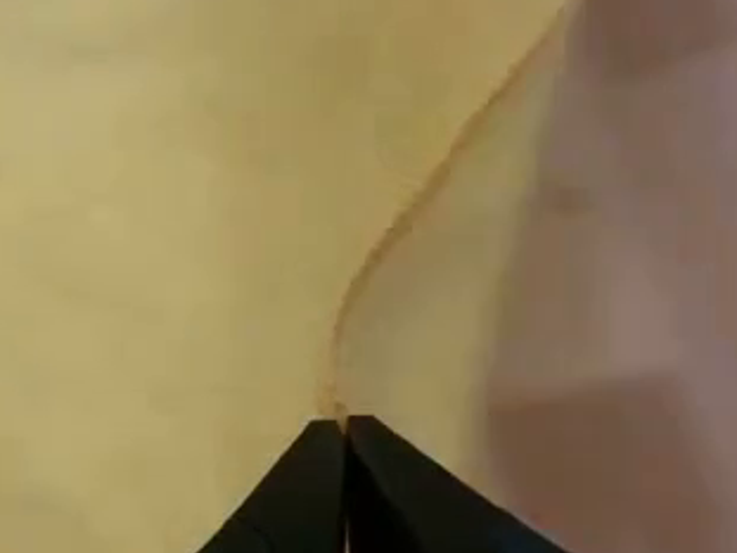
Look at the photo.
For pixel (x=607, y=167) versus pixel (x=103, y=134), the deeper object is pixel (x=103, y=134).
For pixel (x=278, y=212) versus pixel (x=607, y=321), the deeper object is pixel (x=278, y=212).
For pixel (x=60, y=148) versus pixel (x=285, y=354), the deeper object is pixel (x=60, y=148).
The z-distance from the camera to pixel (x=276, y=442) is 214 mm.
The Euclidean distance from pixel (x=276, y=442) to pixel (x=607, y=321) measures 93 mm.
